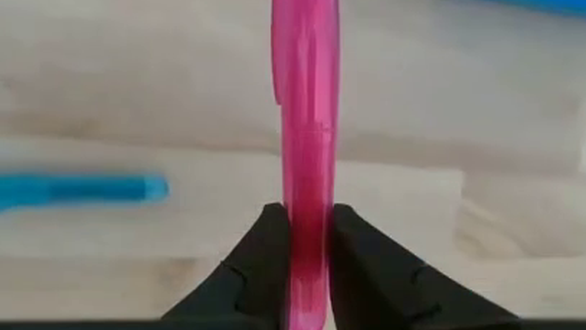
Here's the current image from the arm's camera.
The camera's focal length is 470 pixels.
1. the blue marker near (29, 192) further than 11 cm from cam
Yes
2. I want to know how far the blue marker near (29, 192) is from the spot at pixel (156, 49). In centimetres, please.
6.9 cm
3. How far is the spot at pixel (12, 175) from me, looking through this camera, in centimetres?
15.9 cm
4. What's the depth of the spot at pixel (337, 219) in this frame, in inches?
3.8 in
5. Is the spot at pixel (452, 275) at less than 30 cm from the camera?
Yes
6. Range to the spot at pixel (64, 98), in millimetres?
163 mm
